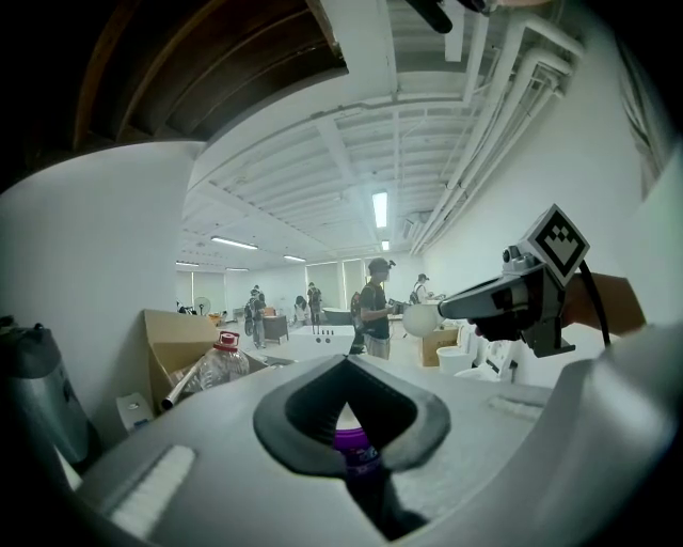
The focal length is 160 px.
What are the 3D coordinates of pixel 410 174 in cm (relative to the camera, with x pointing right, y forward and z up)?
(87.3, 179.9, 129.4)

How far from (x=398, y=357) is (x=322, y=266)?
339.6 cm

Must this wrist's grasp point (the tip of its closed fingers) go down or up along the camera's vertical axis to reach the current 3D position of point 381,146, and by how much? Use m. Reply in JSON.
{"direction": "up", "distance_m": 1.377}

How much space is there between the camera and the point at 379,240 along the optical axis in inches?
162.49

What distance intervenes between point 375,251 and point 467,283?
9.084ft

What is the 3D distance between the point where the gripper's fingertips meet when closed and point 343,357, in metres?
0.011

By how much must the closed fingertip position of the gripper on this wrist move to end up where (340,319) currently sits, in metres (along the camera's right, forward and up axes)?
(-0.064, 5.002, -1.419)

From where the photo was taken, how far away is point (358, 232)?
3.833m

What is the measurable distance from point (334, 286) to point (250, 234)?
2.779 metres

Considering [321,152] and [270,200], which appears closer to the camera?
[321,152]

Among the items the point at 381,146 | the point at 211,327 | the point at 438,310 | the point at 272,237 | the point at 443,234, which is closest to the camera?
the point at 438,310

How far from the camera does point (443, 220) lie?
2.660 metres

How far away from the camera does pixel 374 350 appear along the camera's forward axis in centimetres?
157.5

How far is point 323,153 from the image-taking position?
144.9 centimetres

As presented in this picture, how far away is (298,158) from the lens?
4.882ft

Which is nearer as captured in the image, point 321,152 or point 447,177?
point 321,152

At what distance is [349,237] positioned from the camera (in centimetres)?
426.6

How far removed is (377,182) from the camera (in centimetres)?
190.8

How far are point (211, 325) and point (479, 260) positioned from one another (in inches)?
118.92

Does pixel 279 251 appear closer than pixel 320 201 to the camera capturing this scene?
No

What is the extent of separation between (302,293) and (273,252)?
4.754ft

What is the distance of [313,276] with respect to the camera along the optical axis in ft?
16.755

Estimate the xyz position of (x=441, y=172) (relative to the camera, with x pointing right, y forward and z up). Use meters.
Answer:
(1.271, 1.684, 1.319)

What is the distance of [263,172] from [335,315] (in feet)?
14.759

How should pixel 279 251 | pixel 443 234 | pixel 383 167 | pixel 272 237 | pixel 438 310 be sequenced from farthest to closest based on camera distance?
pixel 279 251, pixel 272 237, pixel 443 234, pixel 383 167, pixel 438 310

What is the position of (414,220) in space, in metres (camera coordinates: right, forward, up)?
(1.423, 2.951, 1.072)

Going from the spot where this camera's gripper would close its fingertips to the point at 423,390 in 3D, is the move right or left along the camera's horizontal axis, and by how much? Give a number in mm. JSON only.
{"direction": "right", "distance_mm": 26}
